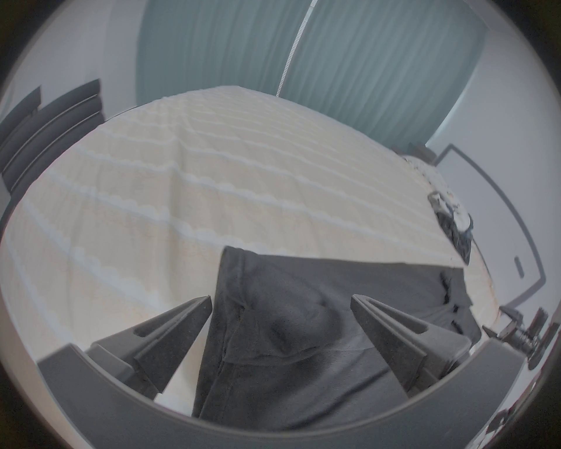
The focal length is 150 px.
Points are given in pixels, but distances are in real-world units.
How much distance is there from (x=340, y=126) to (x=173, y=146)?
3.150ft

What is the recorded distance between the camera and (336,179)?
30.6 centimetres

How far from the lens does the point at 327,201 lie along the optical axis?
9.67 inches

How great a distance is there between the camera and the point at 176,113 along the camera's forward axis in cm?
29.4

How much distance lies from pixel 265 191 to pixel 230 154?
0.103 m

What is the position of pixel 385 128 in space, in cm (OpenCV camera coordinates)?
(110.1, -101.0, 122.2)

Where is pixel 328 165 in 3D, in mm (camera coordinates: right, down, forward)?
(115, -143, 340)

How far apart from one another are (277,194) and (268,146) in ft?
0.493

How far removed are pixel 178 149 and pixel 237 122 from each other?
20.9 cm

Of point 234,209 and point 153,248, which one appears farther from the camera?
point 234,209

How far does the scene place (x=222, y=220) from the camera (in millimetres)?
160

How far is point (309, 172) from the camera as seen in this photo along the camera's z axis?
0.938 feet

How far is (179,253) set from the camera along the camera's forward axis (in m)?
0.123

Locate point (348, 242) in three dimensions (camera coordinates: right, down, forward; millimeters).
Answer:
(97, 25, 203)

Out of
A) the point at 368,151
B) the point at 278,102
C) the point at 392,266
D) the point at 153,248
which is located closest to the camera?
the point at 153,248

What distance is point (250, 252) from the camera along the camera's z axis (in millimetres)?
147

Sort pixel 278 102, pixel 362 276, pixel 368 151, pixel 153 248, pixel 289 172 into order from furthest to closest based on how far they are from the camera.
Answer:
pixel 278 102 > pixel 368 151 > pixel 289 172 > pixel 362 276 > pixel 153 248

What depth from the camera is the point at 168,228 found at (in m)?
0.131

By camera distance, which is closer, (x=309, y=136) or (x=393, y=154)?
(x=309, y=136)

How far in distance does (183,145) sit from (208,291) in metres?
0.247

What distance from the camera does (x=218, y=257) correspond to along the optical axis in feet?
0.441

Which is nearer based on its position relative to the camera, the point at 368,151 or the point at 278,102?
the point at 368,151

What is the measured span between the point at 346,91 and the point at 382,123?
1.679ft
